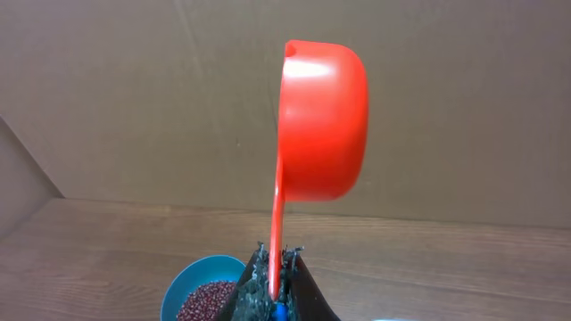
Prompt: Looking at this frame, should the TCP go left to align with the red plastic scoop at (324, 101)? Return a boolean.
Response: false

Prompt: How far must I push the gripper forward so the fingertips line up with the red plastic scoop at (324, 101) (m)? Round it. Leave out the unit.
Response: 0.02

